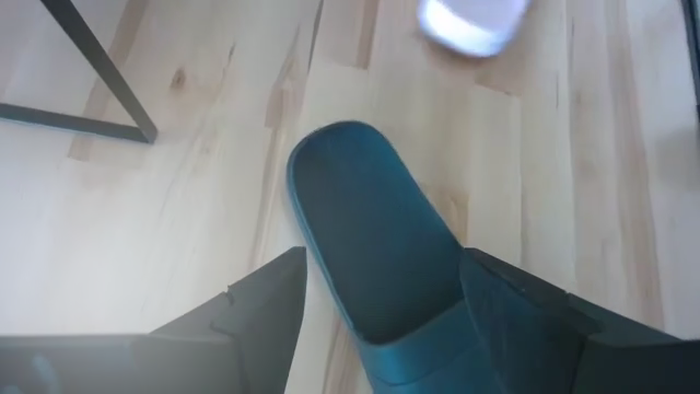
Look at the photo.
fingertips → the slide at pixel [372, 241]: 4.1 inches.
